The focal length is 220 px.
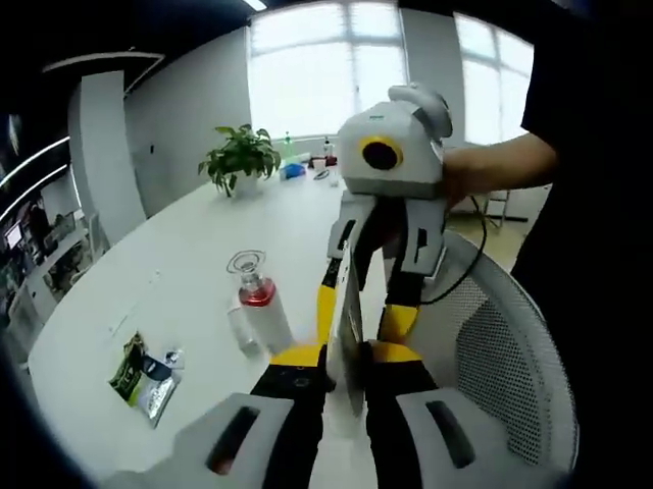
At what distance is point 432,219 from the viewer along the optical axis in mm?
145

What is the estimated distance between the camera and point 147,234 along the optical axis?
2.305 feet

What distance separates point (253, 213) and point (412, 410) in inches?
31.19

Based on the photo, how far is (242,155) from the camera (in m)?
0.820

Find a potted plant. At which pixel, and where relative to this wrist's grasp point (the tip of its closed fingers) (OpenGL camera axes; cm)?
(240, 157), offset (-38.7, 42.6, -69.3)

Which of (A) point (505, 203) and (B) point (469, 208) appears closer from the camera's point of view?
(A) point (505, 203)

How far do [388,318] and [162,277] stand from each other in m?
0.587

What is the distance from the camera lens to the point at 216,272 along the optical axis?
1.531ft

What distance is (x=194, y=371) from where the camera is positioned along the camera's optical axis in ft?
0.810

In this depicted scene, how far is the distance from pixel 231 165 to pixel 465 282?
36.49 inches

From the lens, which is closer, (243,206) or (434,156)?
(434,156)

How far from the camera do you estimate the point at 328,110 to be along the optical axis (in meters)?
2.050

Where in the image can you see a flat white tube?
(352, 330)

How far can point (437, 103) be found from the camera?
11.5 centimetres

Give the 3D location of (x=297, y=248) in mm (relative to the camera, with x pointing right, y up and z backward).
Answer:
(-84, -7, -536)

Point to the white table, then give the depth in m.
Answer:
[154, 276], 0.453 m

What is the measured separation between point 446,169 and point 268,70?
264.1 cm

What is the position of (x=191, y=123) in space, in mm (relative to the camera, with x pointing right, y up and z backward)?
(-1833, 1592, -2071)

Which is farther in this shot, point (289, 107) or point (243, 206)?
point (289, 107)

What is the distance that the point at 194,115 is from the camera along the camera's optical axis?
201.6 cm

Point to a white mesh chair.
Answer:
[490,357]
